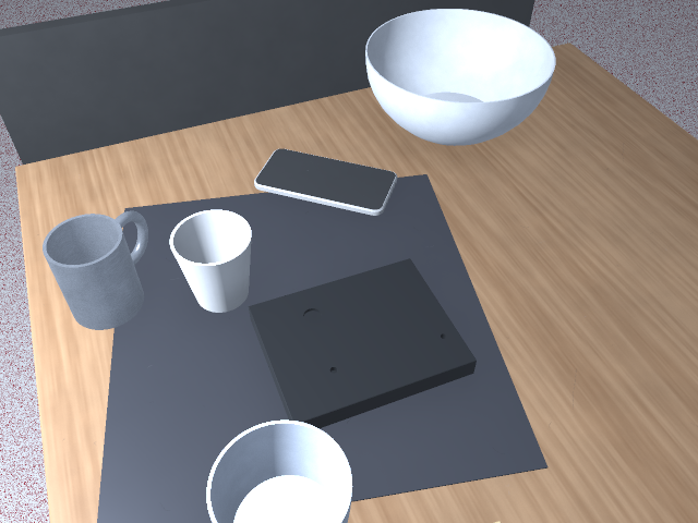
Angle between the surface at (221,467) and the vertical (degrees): 4°
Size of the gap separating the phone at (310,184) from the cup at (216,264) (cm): 12.3 cm
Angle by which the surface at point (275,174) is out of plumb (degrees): 90°
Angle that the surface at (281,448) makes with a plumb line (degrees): 5°
